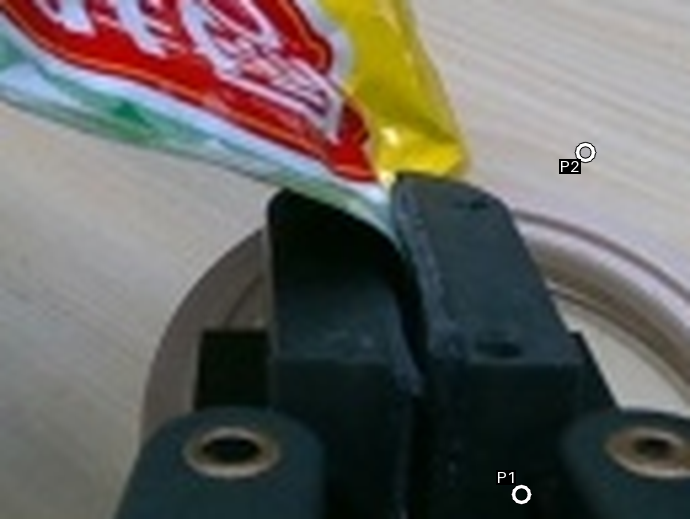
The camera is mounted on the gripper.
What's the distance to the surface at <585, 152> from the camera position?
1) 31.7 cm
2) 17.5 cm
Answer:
1
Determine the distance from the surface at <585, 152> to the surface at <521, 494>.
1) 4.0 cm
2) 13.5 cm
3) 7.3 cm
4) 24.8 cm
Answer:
4
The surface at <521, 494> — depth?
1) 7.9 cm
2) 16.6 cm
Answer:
1
